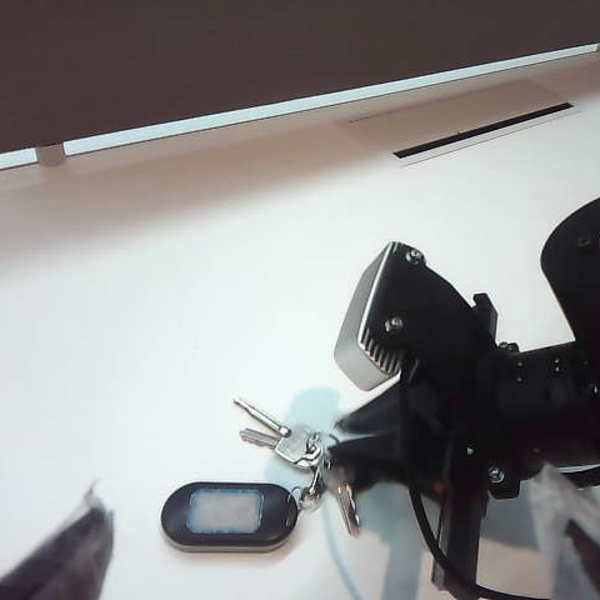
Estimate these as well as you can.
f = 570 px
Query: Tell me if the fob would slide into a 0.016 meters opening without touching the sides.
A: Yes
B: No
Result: B
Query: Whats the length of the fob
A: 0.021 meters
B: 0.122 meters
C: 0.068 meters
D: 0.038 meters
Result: C
